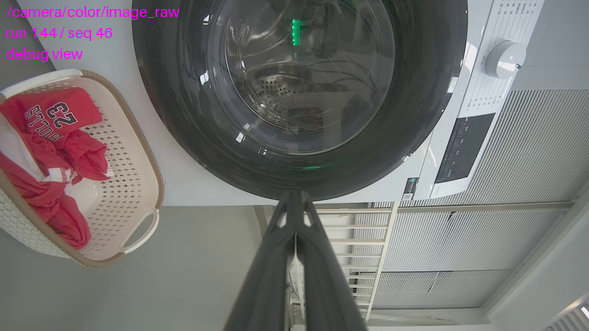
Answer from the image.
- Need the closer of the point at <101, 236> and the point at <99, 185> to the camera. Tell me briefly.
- I'd say the point at <101, 236>.
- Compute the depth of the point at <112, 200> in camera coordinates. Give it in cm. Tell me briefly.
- Depth: 47.0 centimeters.
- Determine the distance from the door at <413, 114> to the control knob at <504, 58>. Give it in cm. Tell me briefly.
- That's roughly 17.7 centimeters.
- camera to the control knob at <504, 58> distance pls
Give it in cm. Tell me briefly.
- The control knob at <504, 58> sits about 35.1 centimeters away.
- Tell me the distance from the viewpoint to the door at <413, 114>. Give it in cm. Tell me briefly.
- I'd estimate 36.7 centimeters.
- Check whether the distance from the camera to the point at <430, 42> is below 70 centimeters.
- yep
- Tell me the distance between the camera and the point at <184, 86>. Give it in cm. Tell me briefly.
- About 37.1 centimeters.
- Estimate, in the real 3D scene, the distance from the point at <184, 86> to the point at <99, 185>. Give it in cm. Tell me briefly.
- Roughly 31.2 centimeters in a straight line.
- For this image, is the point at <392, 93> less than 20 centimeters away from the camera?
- nope
